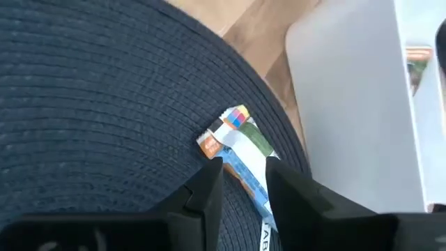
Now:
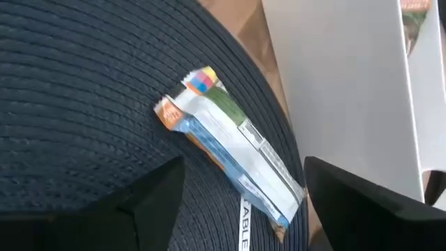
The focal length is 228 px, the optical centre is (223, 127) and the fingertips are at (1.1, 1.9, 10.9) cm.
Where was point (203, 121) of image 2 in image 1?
[238, 152]
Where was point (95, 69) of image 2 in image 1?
[151, 105]
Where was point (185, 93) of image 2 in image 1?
[222, 128]
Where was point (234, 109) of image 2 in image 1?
[263, 143]
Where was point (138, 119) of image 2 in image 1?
[182, 149]
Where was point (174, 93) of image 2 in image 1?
[214, 127]
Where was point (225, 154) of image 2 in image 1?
[255, 182]
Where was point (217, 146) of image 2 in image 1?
[248, 174]
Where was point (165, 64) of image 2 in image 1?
[206, 102]
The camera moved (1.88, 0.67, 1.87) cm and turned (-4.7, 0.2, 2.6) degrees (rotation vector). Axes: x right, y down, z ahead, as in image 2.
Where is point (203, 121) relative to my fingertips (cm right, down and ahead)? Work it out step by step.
Match in image 1: (238, 152)
Lens distortion: small
Corrected for the turn = (238, 152) rotated by (4.7, -0.2, -2.6) degrees = (238, 133)
Shift in x = 238 - 203 = 35 px
Pixels from centre = 238 - 223 = 15 px
Depth = (focal length * move right - pixels from centre * move ahead) / shift = (228 * 1.88 - 15 * 1.87) / 35 = (428.64 - 28.05) / 35 = 400.59 / 35 = 11.4 cm
Right of the camera = (x - centre x) * depth / focal length = (203 - 223) * 11.4 / 228 = -1.0 cm
Down from the camera = (y - centre y) * depth / focal length = (121 - 127) * 11.4 / 228 = -0.3 cm
Offset = (right, down, depth) - fingertips = (-1.0, -0.3, 11.4) - (1.1, 1.9, 10.9) = (-2.1, -2.2, 0.5) cm
Between the fingers? maybe
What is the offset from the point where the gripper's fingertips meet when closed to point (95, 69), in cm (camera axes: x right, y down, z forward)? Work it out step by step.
Match in image 1: (151, 105)
Lens distortion: small
Corrected for the turn = (151, 105) rotated by (4.7, -0.2, -2.6) degrees = (148, 89)
Shift in x = 148 - 95 = 53 px
Pixels from centre = 148 - 223 = -75 px
Depth = (focal length * move right - pixels from centre * move ahead) / shift = (228 * 1.88 - (-75) * 1.87) / 53 = (428.64 - (-140.25)) / 53 = 568.89 / 53 = 10.7 cm
Right of the camera = (x - centre x) * depth / focal length = (95 - 223) * 10.7 / 228 = -6.0 cm
Down from the camera = (y - centre y) * depth / focal length = (69 - 127) * 10.7 / 228 = -2.7 cm
Offset = (right, down, depth) - fingertips = (-6.0, -2.7, 10.7) - (1.1, 1.9, 10.9) = (-7.1, -4.6, -0.2) cm
Between the fingers? no
